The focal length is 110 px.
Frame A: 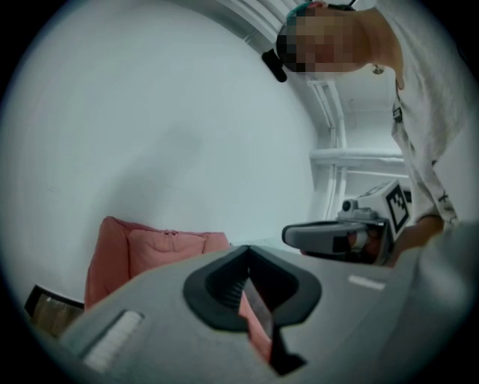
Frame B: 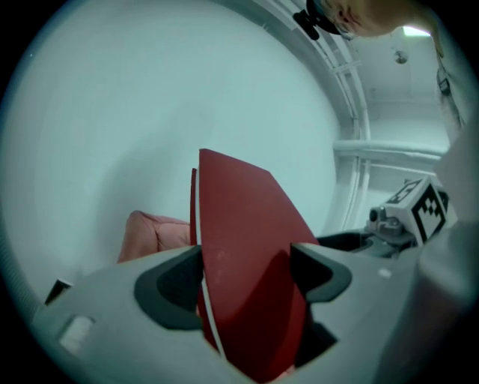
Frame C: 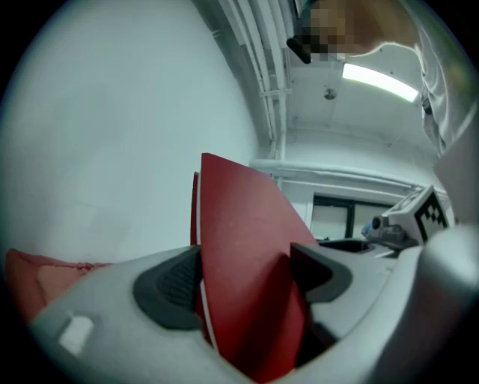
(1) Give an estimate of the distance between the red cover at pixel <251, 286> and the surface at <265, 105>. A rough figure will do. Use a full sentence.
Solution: The estimated distance from the surface at <265, 105> to the red cover at pixel <251, 286> is 1898 millimetres.
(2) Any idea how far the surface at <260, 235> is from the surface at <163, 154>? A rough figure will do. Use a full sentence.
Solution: The surface at <260, 235> and the surface at <163, 154> sit about 684 millimetres from each other.
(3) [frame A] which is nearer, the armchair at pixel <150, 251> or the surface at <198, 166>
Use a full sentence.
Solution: For the armchair at pixel <150, 251> versus the surface at <198, 166>, closer to the camera is the armchair at pixel <150, 251>.
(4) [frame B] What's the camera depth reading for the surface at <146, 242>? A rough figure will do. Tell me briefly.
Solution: The depth of the surface at <146, 242> is 332 millimetres.
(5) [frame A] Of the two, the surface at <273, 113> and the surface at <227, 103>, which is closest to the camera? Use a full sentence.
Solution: Checking the surface at <273, 113> against the surface at <227, 103>, the one with less depth is the surface at <227, 103>.
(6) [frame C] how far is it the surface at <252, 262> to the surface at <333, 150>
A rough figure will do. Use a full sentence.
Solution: The distance separating the surface at <252, 262> and the surface at <333, 150> is roughly 2552 millimetres.
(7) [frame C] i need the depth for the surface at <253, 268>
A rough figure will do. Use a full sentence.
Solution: From where the picture was taken, the surface at <253, 268> is about 73 millimetres away.
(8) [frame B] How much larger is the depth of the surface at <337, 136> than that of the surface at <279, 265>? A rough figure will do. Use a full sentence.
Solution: Relative to the surface at <279, 265>, the surface at <337, 136> is further back by 1348 millimetres.
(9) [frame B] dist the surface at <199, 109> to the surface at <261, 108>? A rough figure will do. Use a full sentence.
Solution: The surface at <199, 109> and the surface at <261, 108> sit about 420 millimetres from each other.
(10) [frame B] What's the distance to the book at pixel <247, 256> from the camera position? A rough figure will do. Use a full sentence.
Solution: Along the camera's viewing axis, the book at pixel <247, 256> is 94 millimetres out.
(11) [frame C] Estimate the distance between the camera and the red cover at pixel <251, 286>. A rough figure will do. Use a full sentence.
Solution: The scene depth at the red cover at pixel <251, 286> is 63 millimetres.
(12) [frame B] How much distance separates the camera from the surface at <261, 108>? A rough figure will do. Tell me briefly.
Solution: The scene depth at the surface at <261, 108> is 667 millimetres.
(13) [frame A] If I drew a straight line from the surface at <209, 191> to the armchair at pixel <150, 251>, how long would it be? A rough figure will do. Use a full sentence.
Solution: The Euclidean distance from the surface at <209, 191> to the armchair at pixel <150, 251> measures 449 millimetres.
